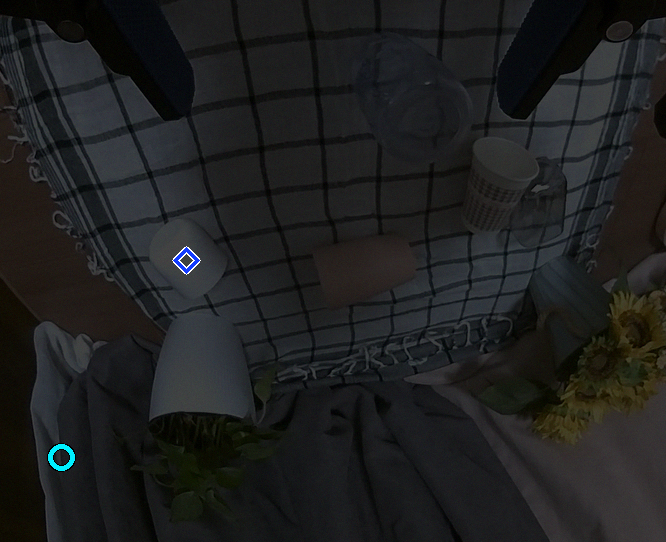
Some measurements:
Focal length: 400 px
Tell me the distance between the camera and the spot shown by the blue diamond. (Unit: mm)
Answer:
383 mm
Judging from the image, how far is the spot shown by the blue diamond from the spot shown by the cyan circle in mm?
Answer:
356 mm
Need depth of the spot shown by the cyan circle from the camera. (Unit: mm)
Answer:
416 mm
